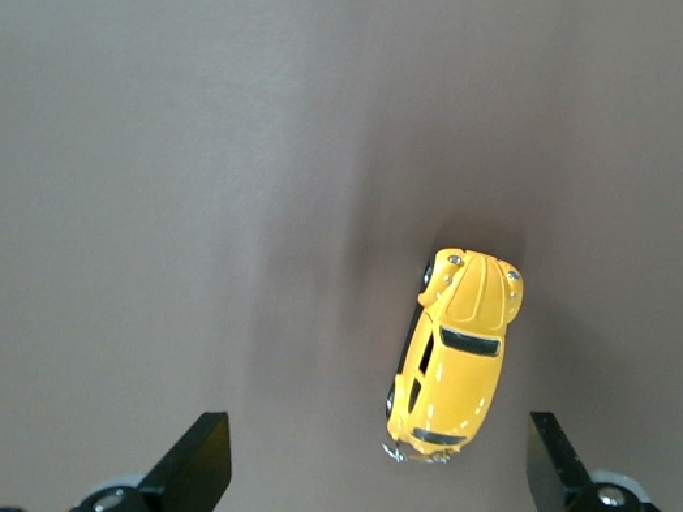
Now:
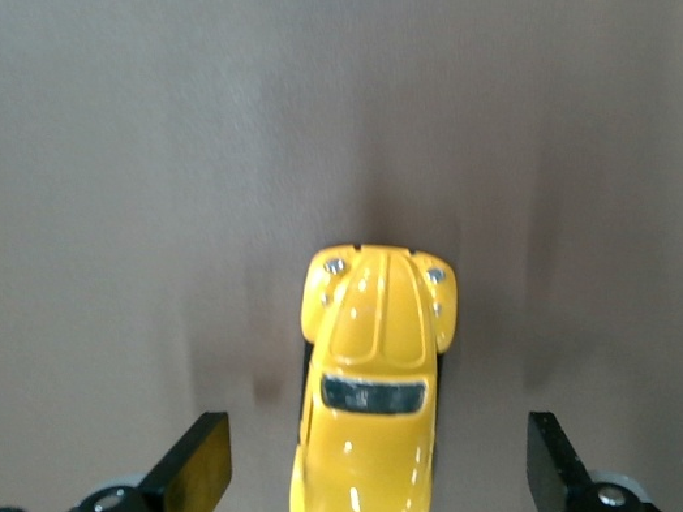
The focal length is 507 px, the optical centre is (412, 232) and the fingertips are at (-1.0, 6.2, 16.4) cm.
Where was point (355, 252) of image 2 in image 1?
[463, 253]
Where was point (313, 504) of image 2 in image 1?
[421, 405]
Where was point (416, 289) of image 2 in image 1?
[502, 282]
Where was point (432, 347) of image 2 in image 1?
[506, 319]
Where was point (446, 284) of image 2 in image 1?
[519, 282]
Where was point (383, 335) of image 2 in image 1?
[480, 307]
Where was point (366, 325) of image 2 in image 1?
[471, 299]
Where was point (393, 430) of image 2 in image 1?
[478, 363]
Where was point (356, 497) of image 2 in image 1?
[451, 401]
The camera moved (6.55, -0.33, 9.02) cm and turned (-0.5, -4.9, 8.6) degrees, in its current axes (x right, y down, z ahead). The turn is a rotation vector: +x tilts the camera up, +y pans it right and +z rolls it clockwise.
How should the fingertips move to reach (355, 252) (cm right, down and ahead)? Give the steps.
In image 1: (463, 253)
Lens distortion: small
With the camera's turn undone = (463, 253) rotated by (0.5, 4.9, -8.6) degrees = (509, 238)
Shift in x = 509 − 355 = 154 px
Pixels from centre = 509 − 412 = 97 px
Depth = (focal length × move right − pixels from centre × move ahead) / shift = (507 × 6.55 − 97 × 9.02) / 154 = (3320.85 − 874.94) / 154 = 2445.91 / 154 = 15.9 cm
Right of the camera = (x − centre x) × depth / focal length = (355 − 412) × 15.9 / 507 = -1.8 cm
Down from the camera = (y − centre y) × depth / focal length = (252 − 232) × 15.9 / 507 = 0.6 cm
Offset = (right, down, depth) − fingertips = (-1.8, 0.6, 15.9) − (-1.0, 6.2, 16.4) = (-0.8, -5.6, -0.5) cm
Between the fingers? no
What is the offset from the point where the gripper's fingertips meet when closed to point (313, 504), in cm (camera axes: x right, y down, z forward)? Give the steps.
In image 1: (421, 405)
Lens distortion: small
With the camera's turn undone = (421, 405) rotated by (0.5, 4.9, -8.6) degrees = (490, 395)
Shift in x = 490 − 313 = 177 px
Pixels from centre = 490 − 412 = 78 px
Depth = (focal length × move right − pixels from centre × move ahead) / shift = (507 × 6.55 − 78 × 9.02) / 177 = (3320.85 − 703.56) / 177 = 2617.29 / 177 = 14.8 cm
Right of the camera = (x − centre x) × depth / focal length = (313 − 412) × 14.8 / 507 = -2.9 cm
Down from the camera = (y − centre y) × depth / focal length = (504 − 232) × 14.8 / 507 = 7.9 cm
Offset = (right, down, depth) − fingertips = (-2.9, 7.9, 14.8) − (-1.0, 6.2, 16.4) = (-1.9, 1.7, -1.6) cm
Between the fingers? maybe
